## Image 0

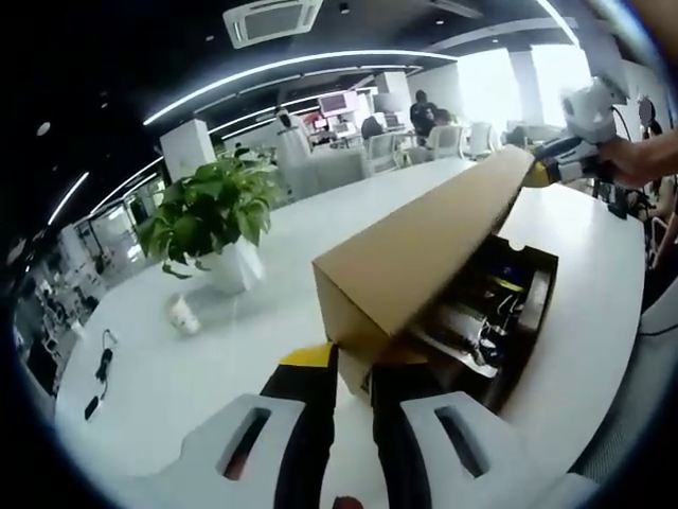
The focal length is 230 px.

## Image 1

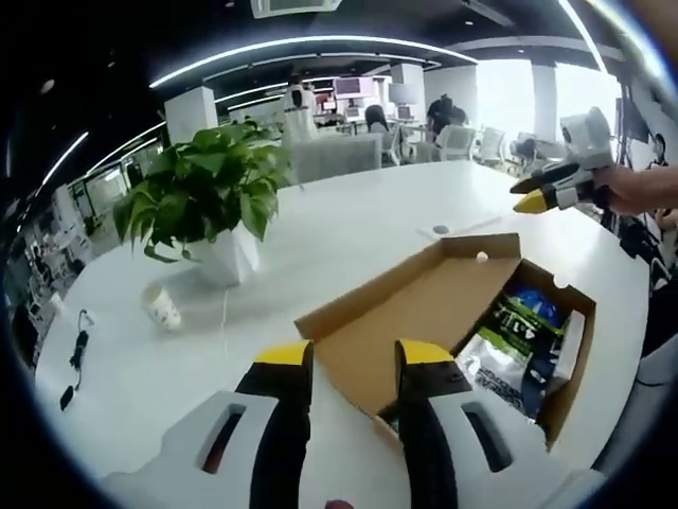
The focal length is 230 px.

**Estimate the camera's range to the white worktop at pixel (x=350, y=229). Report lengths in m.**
The distance between the lens and the white worktop at pixel (x=350, y=229) is 0.55m.

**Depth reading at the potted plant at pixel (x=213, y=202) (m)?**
The potted plant at pixel (x=213, y=202) has a depth from the camera of 0.30m.

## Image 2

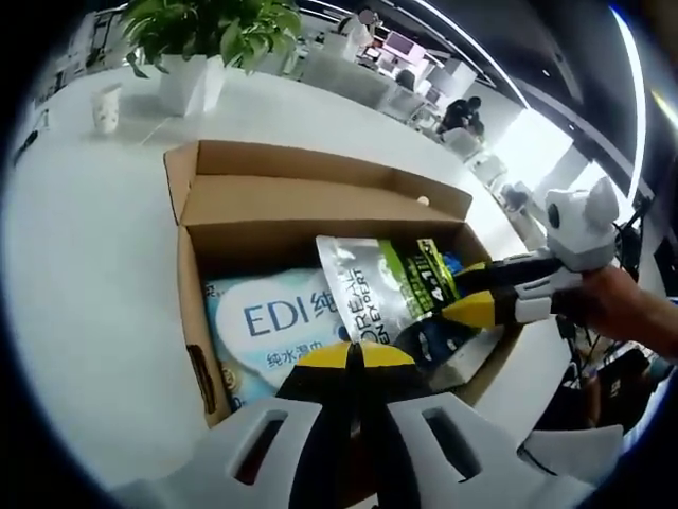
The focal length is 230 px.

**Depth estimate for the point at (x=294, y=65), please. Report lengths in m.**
The camera's distance to the point at (x=294, y=65) comes out to 2.14m.

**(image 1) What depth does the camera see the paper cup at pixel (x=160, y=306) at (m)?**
The paper cup at pixel (x=160, y=306) appears at a camera distance of 0.28m.

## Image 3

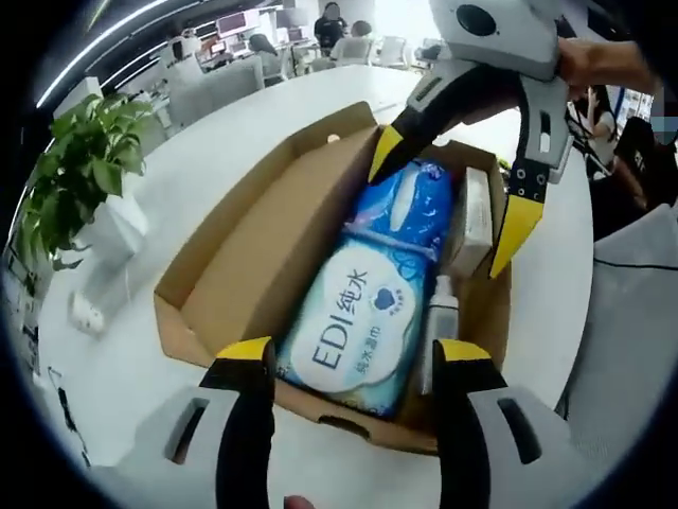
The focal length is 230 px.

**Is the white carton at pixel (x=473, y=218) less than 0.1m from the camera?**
Nope

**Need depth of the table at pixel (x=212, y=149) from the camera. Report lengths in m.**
The camera is separated from the table at pixel (x=212, y=149) by 0.44m.

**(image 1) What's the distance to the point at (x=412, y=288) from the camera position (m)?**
From the lens, the point at (x=412, y=288) is about 0.33m away.

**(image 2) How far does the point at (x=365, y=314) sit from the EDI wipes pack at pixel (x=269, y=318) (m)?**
The straight-line distance between the EDI wipes pack at pixel (x=269, y=318) and the point at (x=365, y=314) is 0.06m.

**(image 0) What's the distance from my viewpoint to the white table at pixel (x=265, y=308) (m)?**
Looking through the camera, the white table at pixel (x=265, y=308) is about 0.42m away.

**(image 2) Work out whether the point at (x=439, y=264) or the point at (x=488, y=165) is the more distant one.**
Of the point at (x=439, y=264) and the point at (x=488, y=165), the one with the larger depth is the point at (x=488, y=165).

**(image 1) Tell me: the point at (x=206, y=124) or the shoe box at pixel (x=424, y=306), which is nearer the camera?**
The point at (x=206, y=124) and the shoe box at pixel (x=424, y=306) differ in depth, and the closer of them is the shoe box at pixel (x=424, y=306).

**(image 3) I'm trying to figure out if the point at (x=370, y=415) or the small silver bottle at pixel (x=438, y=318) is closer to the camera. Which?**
Of the point at (x=370, y=415) and the small silver bottle at pixel (x=438, y=318), the camera is closer to the point at (x=370, y=415).

